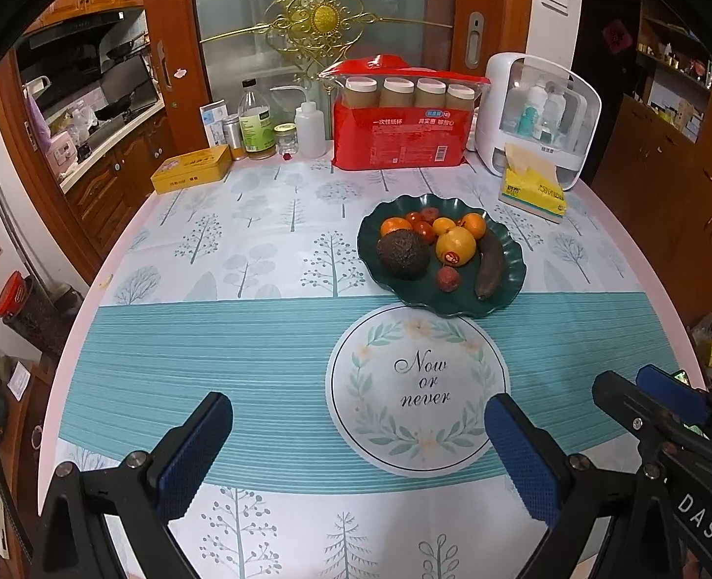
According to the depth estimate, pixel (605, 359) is 308 millimetres from the camera.
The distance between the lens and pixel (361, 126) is 495 millimetres.
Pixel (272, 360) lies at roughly 321 millimetres from the camera.
